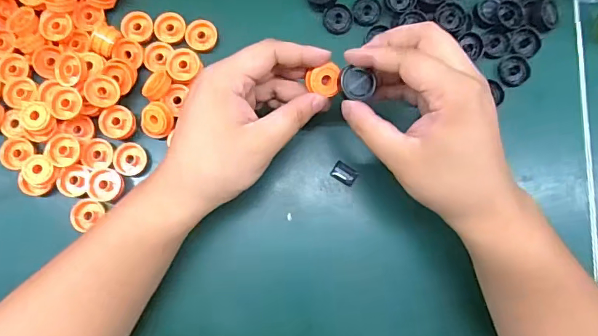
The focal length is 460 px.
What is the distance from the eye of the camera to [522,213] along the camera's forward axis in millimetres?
278

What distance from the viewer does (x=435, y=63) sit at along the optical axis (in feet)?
0.871

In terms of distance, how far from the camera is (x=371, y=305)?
1.209 ft

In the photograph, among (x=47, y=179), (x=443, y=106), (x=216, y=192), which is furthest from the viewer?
(x=47, y=179)

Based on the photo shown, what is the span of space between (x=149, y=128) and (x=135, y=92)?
32 millimetres

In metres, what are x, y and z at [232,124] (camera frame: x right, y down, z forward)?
(-0.041, -0.027, 0.284)

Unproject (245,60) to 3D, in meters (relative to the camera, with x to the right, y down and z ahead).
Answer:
(-0.033, -0.067, 0.285)

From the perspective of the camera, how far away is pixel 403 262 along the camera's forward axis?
14.48 inches

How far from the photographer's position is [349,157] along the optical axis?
1.229 ft

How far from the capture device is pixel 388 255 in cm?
37.1

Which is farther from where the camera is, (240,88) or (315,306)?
(315,306)

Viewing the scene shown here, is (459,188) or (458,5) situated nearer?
(459,188)

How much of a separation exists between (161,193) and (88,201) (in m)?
0.103

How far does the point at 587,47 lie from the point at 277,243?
316mm

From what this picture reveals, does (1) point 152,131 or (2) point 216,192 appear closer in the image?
(2) point 216,192

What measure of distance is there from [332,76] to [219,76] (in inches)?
3.18

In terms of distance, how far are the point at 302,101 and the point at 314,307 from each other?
0.552 feet

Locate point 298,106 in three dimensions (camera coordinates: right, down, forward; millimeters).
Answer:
(-1, -41, 304)

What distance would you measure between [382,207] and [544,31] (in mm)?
203

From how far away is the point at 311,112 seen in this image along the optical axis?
1.023 feet

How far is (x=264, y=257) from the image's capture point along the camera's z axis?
367mm

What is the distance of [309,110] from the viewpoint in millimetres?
311

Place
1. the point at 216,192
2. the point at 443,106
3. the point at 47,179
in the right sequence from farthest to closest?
the point at 47,179 → the point at 216,192 → the point at 443,106
